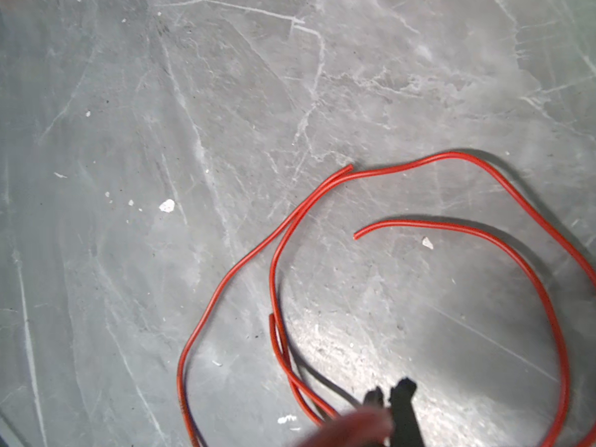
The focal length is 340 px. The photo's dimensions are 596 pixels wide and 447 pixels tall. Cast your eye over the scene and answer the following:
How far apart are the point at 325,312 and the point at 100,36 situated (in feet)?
0.948

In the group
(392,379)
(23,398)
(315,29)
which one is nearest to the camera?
(392,379)

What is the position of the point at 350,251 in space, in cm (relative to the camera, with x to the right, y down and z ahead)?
(2.9, 1.3, 17.3)

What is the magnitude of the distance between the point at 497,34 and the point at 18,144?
15.68 inches

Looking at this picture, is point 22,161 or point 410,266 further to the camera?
point 22,161

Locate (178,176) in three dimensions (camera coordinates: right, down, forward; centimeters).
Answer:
(-7.5, -3.0, 24.9)

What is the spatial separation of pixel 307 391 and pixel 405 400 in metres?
0.101

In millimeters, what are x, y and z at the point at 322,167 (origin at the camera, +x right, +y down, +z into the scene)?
(16, -29, 188)

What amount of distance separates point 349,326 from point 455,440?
66 mm

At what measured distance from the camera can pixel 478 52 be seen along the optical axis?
14.6cm

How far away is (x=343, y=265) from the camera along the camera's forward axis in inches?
6.88

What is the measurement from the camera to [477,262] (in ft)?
0.452

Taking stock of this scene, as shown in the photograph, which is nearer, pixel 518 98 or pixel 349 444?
pixel 349 444

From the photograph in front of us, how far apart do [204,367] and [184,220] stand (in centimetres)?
8.6

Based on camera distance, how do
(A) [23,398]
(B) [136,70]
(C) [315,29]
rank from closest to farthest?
(C) [315,29], (B) [136,70], (A) [23,398]

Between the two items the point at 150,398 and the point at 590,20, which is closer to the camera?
the point at 590,20

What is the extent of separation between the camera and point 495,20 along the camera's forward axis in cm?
14.3

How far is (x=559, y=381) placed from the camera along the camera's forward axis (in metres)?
0.116

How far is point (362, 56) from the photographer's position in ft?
0.595

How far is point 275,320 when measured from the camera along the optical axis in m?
0.192

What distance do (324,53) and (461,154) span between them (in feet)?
0.331

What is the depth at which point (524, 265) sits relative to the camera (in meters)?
0.122

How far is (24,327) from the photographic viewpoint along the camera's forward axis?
0.323 m
